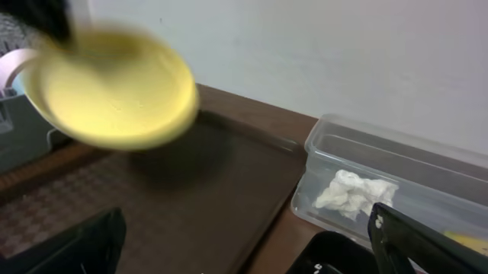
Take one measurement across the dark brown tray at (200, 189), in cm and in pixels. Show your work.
True size: about 35.3 cm
Edge pixels: (25, 193), (289, 193)
Size in pixels = 289 - 25 = 264 px
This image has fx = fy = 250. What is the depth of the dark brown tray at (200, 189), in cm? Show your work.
Depth = focal length * true size / size in pixels = 250 * 35.3 / 264 = 33.4 cm
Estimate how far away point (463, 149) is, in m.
0.473
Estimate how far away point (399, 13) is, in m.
0.452
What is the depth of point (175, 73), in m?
0.335
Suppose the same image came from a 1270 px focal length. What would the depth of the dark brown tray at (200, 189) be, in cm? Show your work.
Depth = focal length * true size / size in pixels = 1270 * 35.3 / 264 = 169.8 cm
